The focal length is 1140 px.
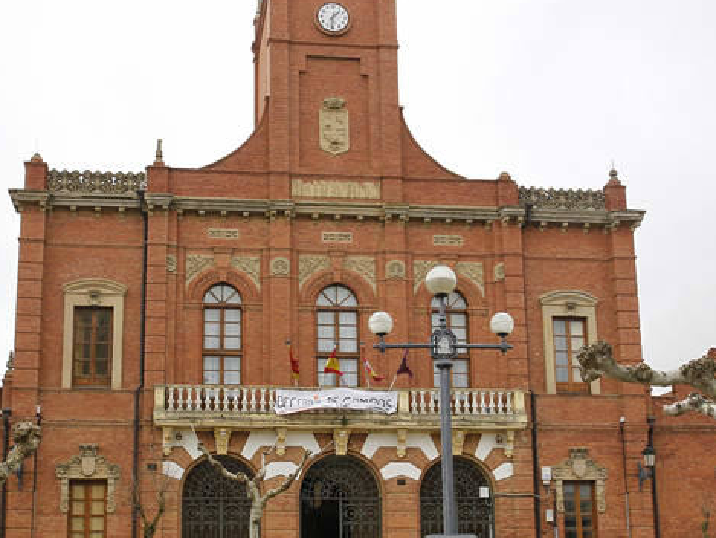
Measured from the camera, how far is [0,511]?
2802 cm

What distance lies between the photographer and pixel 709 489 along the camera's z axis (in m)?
31.1

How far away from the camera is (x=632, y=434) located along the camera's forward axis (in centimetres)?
3082

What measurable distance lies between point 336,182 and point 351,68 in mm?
3550

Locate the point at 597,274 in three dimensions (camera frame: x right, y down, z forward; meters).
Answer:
(6.73, 0.15, 32.27)

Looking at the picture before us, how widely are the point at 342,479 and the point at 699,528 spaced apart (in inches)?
383

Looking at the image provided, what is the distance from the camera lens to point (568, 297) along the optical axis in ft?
104

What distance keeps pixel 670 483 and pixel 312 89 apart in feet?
47.9

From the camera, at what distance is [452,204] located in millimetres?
31774

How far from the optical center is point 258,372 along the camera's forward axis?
2988 centimetres

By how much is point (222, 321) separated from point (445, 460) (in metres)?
13.3

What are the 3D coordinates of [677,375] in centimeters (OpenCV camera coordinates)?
(409, 136, 1471)

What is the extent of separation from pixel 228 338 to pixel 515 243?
326 inches

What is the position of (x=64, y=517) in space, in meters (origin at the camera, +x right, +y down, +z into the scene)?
(-7.31, 6.19, 28.25)

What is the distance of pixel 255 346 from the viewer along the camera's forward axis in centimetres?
3005

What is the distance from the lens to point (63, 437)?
2875 centimetres

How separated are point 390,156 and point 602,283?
694 cm

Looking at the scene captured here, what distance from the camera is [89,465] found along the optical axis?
93.7ft
